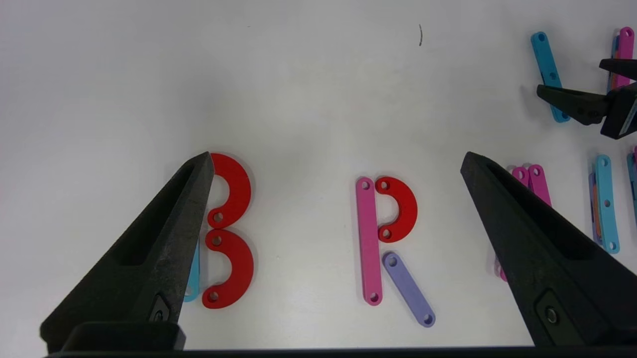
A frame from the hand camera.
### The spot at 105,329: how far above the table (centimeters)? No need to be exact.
It's 26 cm up.

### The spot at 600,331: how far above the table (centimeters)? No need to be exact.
Its height is 27 cm.

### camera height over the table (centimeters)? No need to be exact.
It's 33 cm up.

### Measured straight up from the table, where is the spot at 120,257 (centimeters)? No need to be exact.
It's 24 cm up.

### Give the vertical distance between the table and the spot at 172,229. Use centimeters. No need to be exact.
Its height is 23 cm.

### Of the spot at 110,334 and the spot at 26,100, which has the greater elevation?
The spot at 110,334 is higher.

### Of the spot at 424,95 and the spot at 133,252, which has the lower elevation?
The spot at 424,95 is lower.

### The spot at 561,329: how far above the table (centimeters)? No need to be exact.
It's 26 cm up.

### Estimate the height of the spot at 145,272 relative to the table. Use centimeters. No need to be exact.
It's 24 cm up.

